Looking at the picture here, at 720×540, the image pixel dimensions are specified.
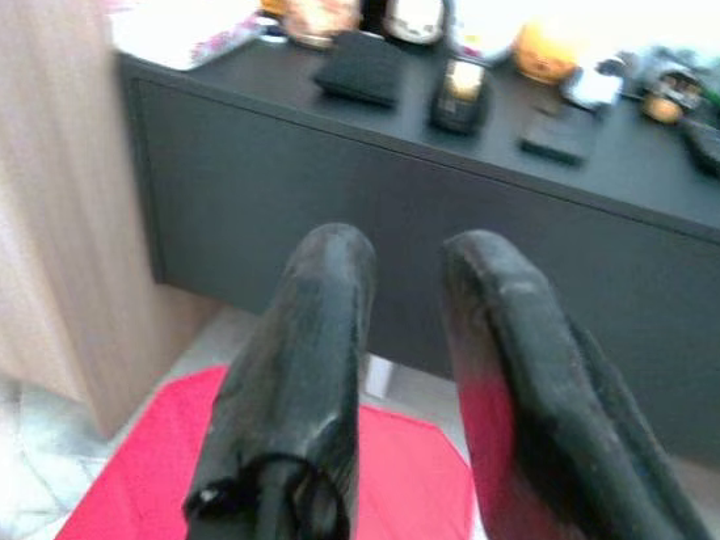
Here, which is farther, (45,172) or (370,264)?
(45,172)

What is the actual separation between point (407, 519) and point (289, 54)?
57.3 cm

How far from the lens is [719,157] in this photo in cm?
58.2

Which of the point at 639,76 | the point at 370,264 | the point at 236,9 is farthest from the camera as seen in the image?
the point at 639,76

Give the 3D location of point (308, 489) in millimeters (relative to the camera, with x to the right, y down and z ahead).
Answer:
(-6, 27, 65)

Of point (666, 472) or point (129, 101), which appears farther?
point (129, 101)

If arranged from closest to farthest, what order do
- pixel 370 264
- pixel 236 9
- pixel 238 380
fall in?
pixel 238 380 → pixel 370 264 → pixel 236 9

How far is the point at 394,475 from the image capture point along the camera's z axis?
0.38 meters

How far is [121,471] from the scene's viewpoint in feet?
1.21

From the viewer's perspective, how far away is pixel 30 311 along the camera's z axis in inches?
26.22

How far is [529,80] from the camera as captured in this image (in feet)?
2.45

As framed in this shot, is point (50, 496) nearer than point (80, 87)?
No

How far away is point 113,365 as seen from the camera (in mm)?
781

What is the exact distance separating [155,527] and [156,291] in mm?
539

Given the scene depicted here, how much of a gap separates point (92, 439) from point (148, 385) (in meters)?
0.11

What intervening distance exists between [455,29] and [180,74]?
0.39m

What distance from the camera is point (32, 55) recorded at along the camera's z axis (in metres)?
0.51

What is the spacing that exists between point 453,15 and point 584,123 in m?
0.27

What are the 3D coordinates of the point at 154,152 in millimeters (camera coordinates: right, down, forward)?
(-255, -146, 663)

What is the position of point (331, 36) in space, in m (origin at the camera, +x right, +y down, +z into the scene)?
(-0.039, -0.314, 0.711)

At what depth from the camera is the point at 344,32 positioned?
0.69m

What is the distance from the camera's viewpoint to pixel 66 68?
55.1cm

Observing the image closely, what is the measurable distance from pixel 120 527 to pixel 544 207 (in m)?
0.46
